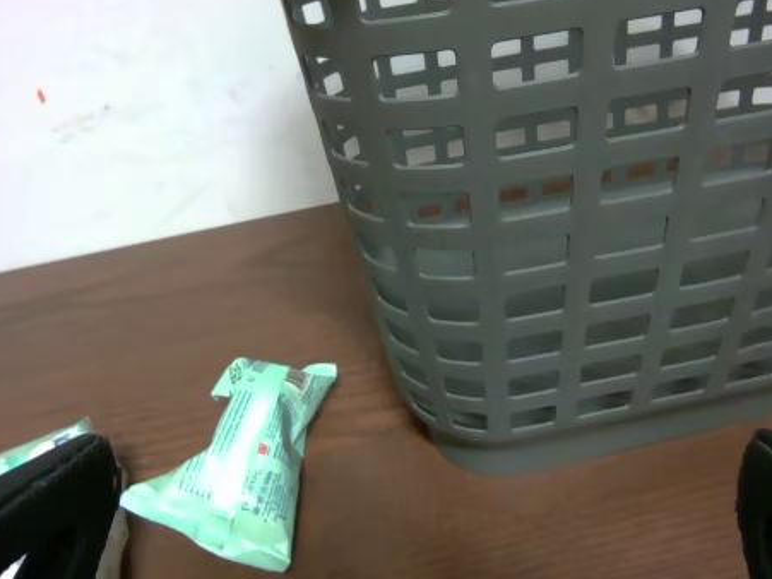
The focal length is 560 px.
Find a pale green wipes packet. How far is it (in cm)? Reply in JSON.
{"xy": [225, 499], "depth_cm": 26.6}
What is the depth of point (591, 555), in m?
0.247
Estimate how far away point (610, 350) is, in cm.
23.1
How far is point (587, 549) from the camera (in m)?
0.251
